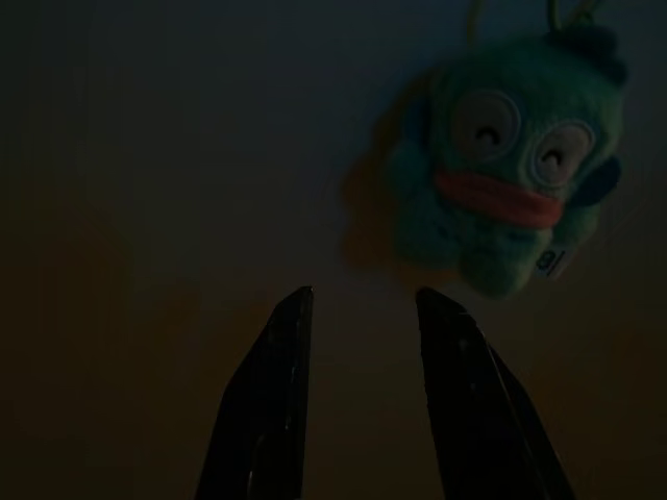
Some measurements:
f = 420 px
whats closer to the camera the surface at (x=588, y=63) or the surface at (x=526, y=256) The surface at (x=588, y=63) is the nearer one.
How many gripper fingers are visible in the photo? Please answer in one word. Two
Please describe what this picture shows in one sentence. In a dimly lit scene, a teal plush character with large round eyes and wide reddish lips lies on a plain surface beyond the two dark fingers of a gripper.
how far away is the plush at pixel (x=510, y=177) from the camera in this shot Close to 14.9 cm.
